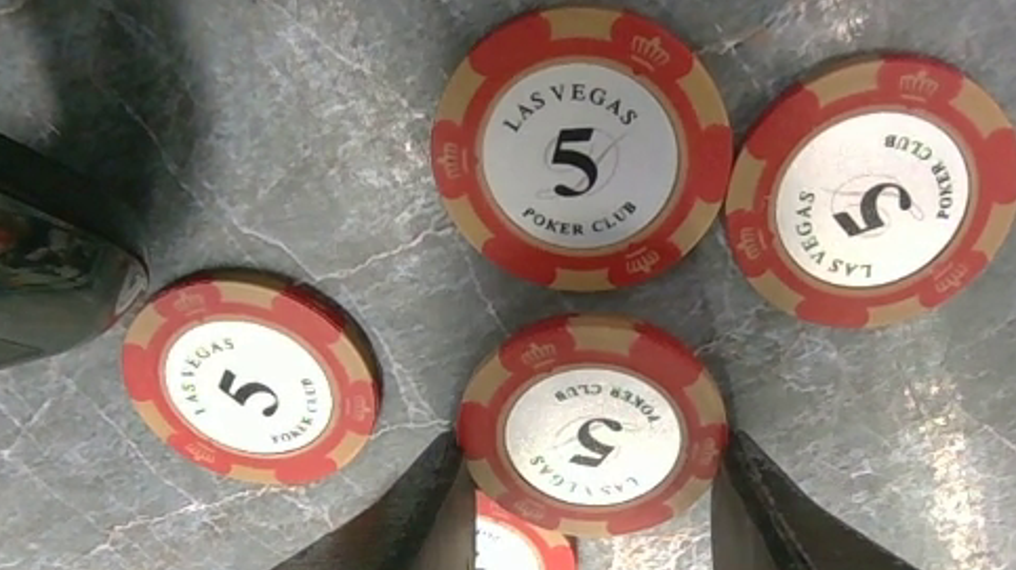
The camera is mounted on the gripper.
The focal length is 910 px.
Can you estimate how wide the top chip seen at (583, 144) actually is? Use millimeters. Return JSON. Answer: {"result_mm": 39}
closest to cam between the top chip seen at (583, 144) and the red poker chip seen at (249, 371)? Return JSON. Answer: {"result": "top chip"}
